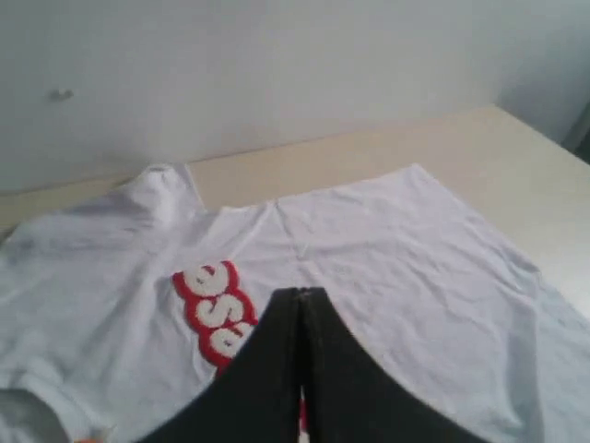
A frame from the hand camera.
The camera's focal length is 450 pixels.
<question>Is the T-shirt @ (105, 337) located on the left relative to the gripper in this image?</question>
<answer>yep</answer>
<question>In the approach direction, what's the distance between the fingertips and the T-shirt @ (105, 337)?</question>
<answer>243 mm</answer>
